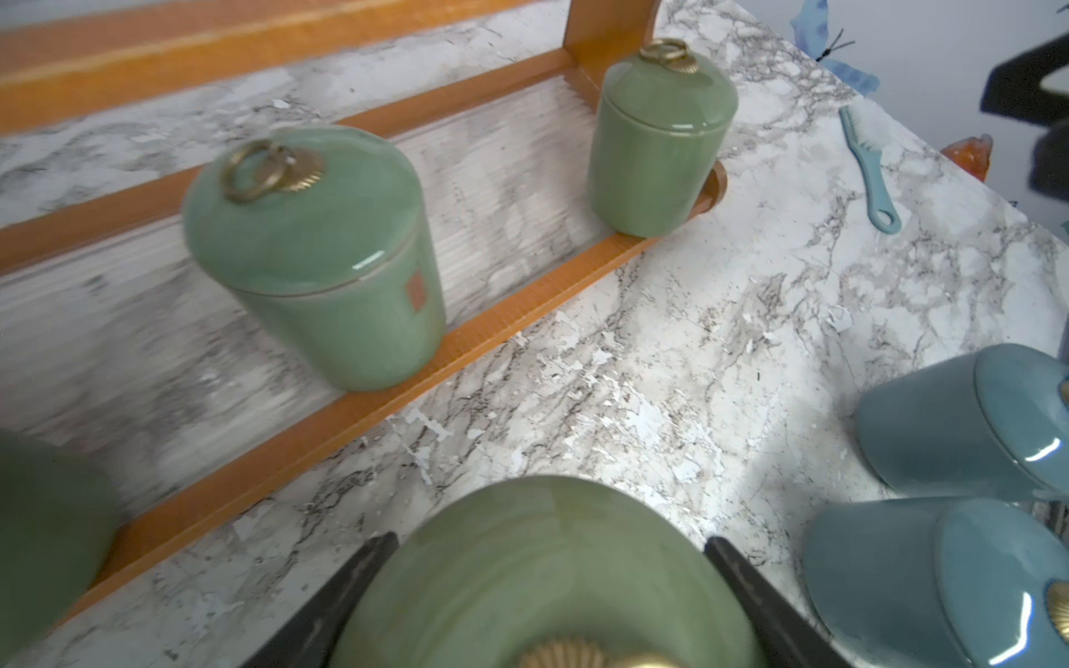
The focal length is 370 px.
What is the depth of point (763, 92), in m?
0.408
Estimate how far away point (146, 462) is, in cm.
18.2
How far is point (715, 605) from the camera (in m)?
0.065
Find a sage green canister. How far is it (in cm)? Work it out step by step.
Position in the image: (306, 216)
Edge pixels: (261, 322), (411, 166)
Size in pixels = sqrt((411 - 261)^2 + (322 - 166)^2) = 216 px
True size: about 7.6 cm
Distance = focal length * true size / size in pixels = 370 * 7.6 / 216 = 13.0 cm
